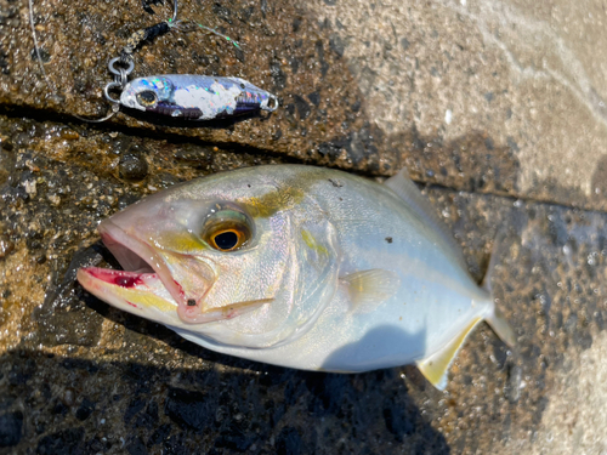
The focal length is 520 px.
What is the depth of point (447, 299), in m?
0.237
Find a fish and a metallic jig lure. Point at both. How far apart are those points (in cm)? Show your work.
Fish: pixel (296, 271), depth ≈ 19.0 cm
Metallic jig lure: pixel (196, 96), depth ≈ 22.0 cm
Offset across the image ≈ 8.4 cm
Depth offset = 22.0 - 19.0 = 3.0 cm
Straight-line distance = √(offset across the image² + depth offset²) = √(8.4² + 3.0²) = 8.9 cm
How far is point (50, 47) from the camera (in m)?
0.212
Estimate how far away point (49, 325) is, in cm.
20.8
